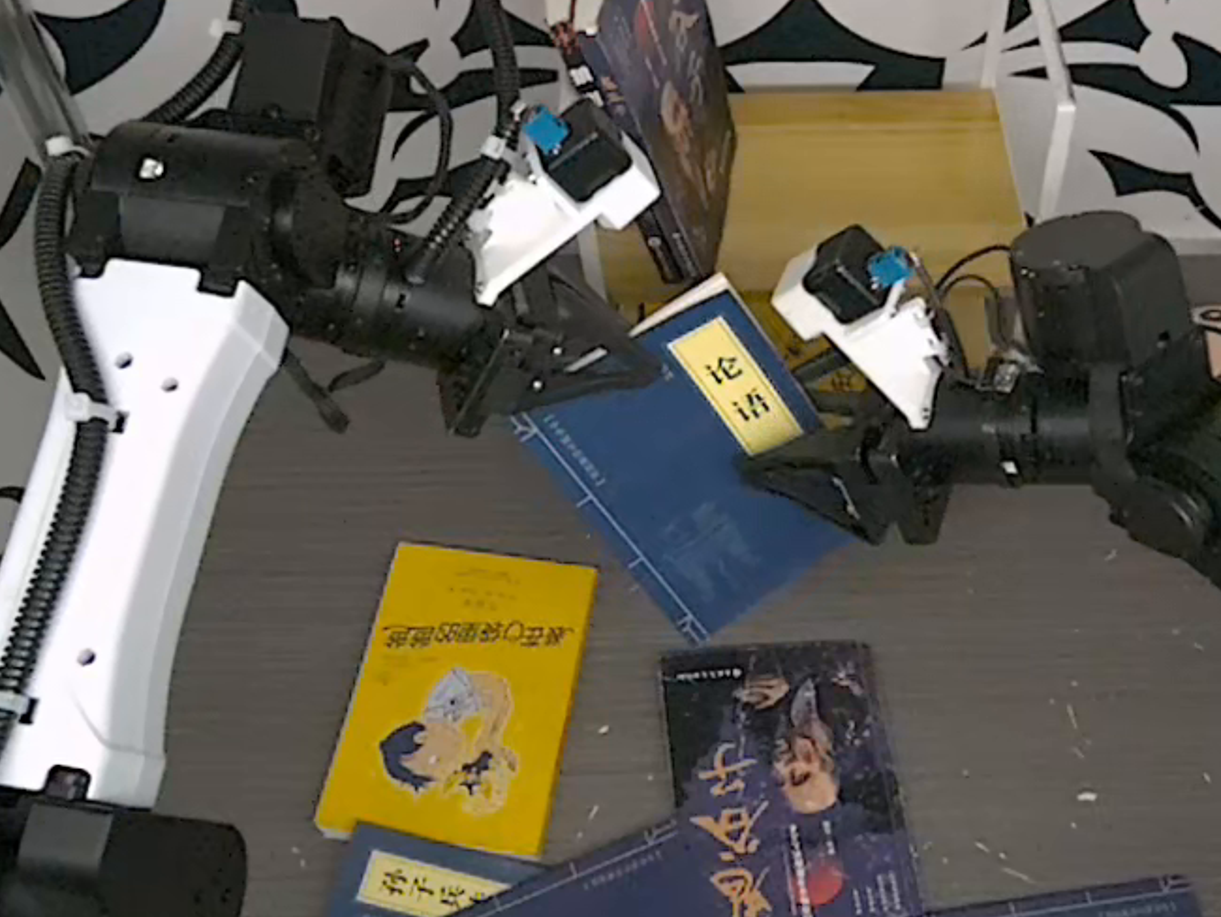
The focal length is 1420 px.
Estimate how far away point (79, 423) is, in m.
0.468
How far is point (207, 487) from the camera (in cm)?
50.0
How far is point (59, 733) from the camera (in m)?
0.444
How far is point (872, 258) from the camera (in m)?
0.624
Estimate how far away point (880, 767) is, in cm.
92.4
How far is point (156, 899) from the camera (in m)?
0.470
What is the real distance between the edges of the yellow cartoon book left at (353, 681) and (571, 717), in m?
0.149
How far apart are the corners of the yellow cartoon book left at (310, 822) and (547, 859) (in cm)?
15.1
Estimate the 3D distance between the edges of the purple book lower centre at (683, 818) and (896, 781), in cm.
14.0
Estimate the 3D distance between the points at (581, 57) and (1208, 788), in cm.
61.2
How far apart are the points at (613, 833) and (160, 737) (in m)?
0.467
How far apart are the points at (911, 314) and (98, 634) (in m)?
0.357
